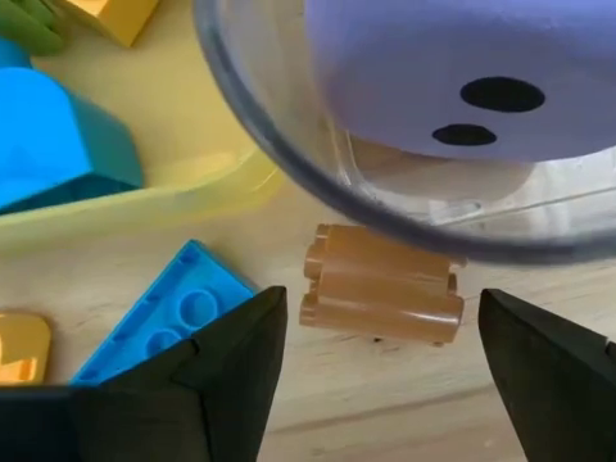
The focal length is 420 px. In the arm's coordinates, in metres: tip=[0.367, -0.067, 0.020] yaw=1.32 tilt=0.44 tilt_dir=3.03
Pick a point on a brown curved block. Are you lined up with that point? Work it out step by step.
Brown curved block: pixel (380, 294)
Spot straight below the gripper: (385, 303)
Gap right in the picture ~ -0.001 m
Gap up in the picture ~ 0.002 m
Picture right, in the arm's axes = (cos(yaw), sin(yaw)) = (cos(1.32), sin(1.32)) = (0.248, 0.969)
Picture up, in the arm's axes = (-sin(yaw), cos(yaw)) = (-0.969, 0.248)
Move = gap right * picture right + gap up * picture up = -0.001 * (0.248, 0.969) + 0.002 * (-0.969, 0.248) = (-0.002, 0.000) m
New position = tip + move = (0.367, -0.067) + (-0.002, 0.000) = (0.365, -0.067) m
Distance to move = sqrt((-0.002)**2 + 0.000**2) = 0.002 m
Lined up (within 0.02 m)? 0.002 < 0.02, so yes
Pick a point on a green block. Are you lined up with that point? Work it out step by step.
Green block: pixel (18, 19)
Spot straight below the gripper: (385, 303)
Gap right in the picture ~ -0.114 m
Gap up in the picture ~ 0.086 m
Picture right, in the arm's axes = (cos(yaw), sin(yaw)) = (cos(1.32), sin(1.32)) = (0.248, 0.969)
Picture up, in the arm's axes = (-sin(yaw), cos(yaw)) = (-0.969, 0.248)
Move = gap right * picture right + gap up * picture up = -0.114 * (0.248, 0.969) + 0.086 * (-0.969, 0.248) = (-0.112, -0.089) m
New position = tip + move = (0.367, -0.067) + (-0.112, -0.089) = (0.255, -0.156) m
Distance to move = sqrt((-0.112)**2 + (-0.089)**2) = 0.143 m
Lined up (within 0.02 m)? 0.143 >= 0.02, so no
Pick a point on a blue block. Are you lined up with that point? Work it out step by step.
Blue block: pixel (35, 149)
Spot straight below the gripper: (385, 303)
Gap right in the picture ~ -0.093 m
Gap up in the picture ~ 0.040 m
Picture right, in the arm's axes = (cos(yaw), sin(yaw)) = (cos(1.32), sin(1.32)) = (0.248, 0.969)
Picture up, in the arm's axes = (-sin(yaw), cos(yaw)) = (-0.969, 0.248)
Move = gap right * picture right + gap up * picture up = -0.093 * (0.248, 0.969) + 0.040 * (-0.969, 0.248) = (-0.062, -0.080) m
New position = tip + move = (0.367, -0.067) + (-0.062, -0.080) = (0.305, -0.147) m
Distance to move = sqrt((-0.062)**2 + (-0.080)**2) = 0.101 m
Lined up (within 0.02 m)? 0.101 >= 0.02, so no
